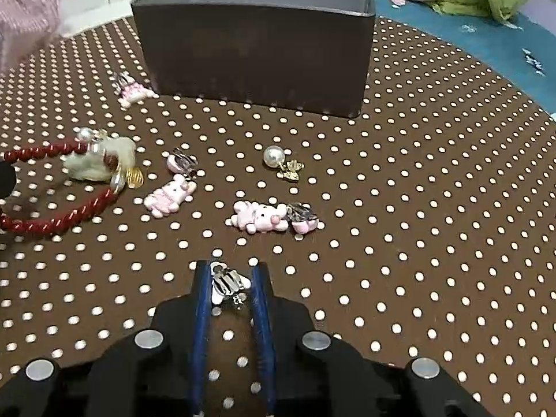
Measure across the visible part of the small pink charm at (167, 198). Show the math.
Real span ≈ 2.6 cm
Edge pixels: (150, 211), (192, 181)
Apparent span = √((192 − 150)² + (211 − 181)²) = 52 px
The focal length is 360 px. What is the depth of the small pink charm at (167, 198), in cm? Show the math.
Depth = focal length × real span / apparent span = 360 × 2.6 / 52 = 18.0 cm
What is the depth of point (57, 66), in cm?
29.4
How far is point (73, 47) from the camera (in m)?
0.317
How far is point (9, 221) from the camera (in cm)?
16.0
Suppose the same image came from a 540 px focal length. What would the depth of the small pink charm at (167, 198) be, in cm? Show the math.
Depth = focal length × real span / apparent span = 540 × 2.6 / 52 = 27.0 cm
